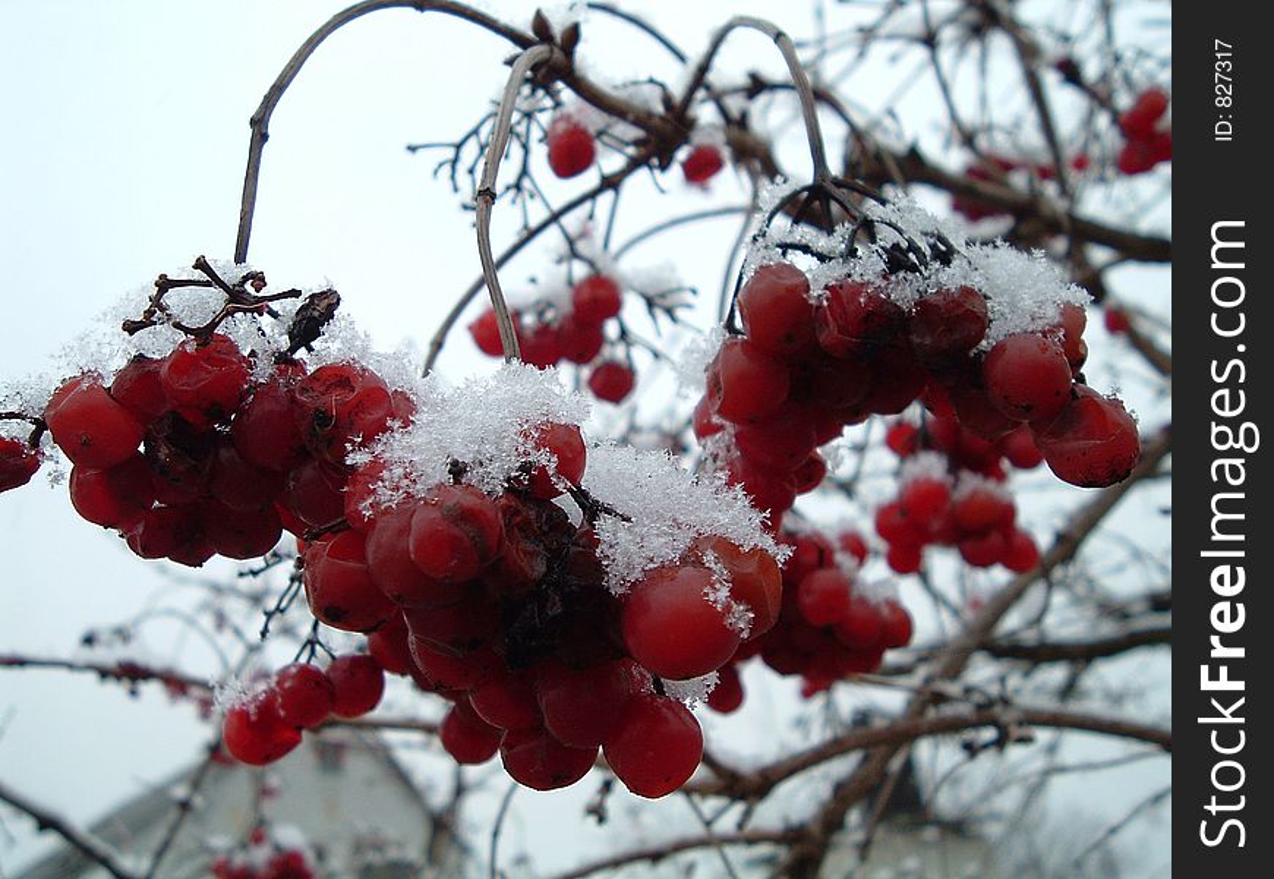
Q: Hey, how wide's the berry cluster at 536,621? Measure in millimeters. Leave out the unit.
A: 36
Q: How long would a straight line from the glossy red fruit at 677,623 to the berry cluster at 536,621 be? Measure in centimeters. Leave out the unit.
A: 1.3
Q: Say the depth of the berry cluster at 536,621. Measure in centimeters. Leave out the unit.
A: 10.2
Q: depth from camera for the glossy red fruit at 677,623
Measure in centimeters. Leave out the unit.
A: 9.7
